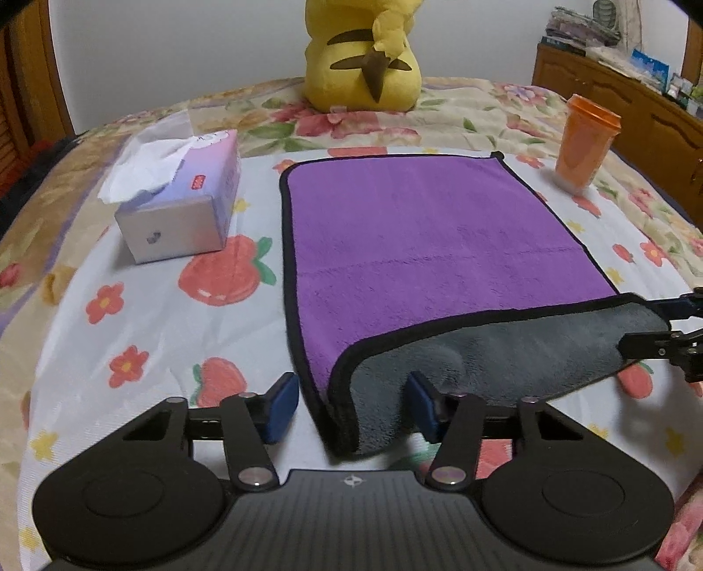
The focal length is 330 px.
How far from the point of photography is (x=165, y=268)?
9.43 inches

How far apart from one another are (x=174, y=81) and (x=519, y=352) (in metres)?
1.70

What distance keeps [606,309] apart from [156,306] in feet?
1.16

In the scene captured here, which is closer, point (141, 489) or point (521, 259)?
point (141, 489)

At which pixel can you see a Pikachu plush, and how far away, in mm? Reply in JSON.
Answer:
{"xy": [365, 57], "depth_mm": 441}

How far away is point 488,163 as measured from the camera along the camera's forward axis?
378mm

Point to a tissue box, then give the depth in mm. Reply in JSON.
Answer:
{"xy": [185, 207], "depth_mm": 215}

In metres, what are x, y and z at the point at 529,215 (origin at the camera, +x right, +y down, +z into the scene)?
(0.185, -0.094, 0.303)

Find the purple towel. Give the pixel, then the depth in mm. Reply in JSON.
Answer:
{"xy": [431, 237], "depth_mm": 265}

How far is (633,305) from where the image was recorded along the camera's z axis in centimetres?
20.3

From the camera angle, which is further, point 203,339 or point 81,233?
point 81,233

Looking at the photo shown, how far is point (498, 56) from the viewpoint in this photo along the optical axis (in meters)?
1.26

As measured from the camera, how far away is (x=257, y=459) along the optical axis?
6.6 centimetres

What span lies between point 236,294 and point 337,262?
0.253 feet

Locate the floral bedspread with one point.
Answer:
(62, 219)

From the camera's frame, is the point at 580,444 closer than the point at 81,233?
Yes

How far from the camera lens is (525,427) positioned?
76mm

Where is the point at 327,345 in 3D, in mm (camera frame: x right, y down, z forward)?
(-16, 24, 192)

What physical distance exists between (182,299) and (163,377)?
0.07 meters

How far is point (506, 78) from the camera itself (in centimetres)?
136.8

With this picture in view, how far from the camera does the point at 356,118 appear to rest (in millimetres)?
506
